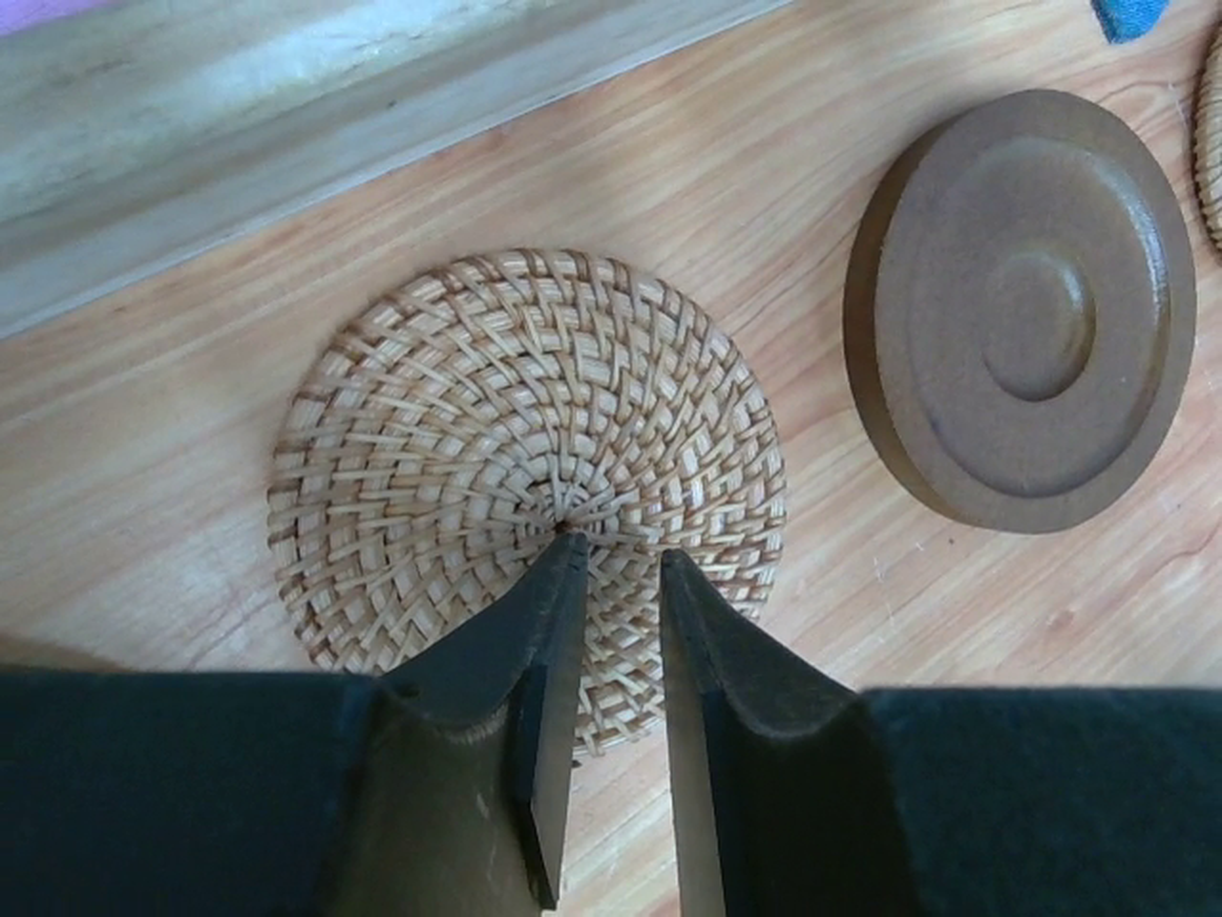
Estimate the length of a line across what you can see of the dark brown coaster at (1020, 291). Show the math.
Actual size ≈ 10.7 cm
Opposite edges: (1019, 94), (1019, 530)
Apparent size = 530 - 94 = 436 px
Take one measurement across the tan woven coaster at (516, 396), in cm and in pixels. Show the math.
Actual size ≈ 10.6 cm
Opposite edges: (292, 406), (775, 563)
Apparent size = √((775 - 292)² + (563 - 406)²) = 508 px
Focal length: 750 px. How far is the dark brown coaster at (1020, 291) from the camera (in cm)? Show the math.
Distance = focal length · actual size / apparent size = 750 · 10.7 / 436 = 18.4 cm
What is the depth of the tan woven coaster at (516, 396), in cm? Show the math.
Distance = focal length · actual size / apparent size = 750 · 10.6 / 508 = 15.6 cm
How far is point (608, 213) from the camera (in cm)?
15.5
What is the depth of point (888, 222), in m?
0.170
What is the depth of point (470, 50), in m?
0.099
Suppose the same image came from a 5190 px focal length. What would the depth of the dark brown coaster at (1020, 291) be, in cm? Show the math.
Distance = focal length · actual size / apparent size = 5190 · 10.7 / 436 = 127.4 cm
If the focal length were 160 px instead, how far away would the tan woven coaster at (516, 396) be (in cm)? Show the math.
Distance = focal length · actual size / apparent size = 160 · 10.6 / 508 = 3.3 cm
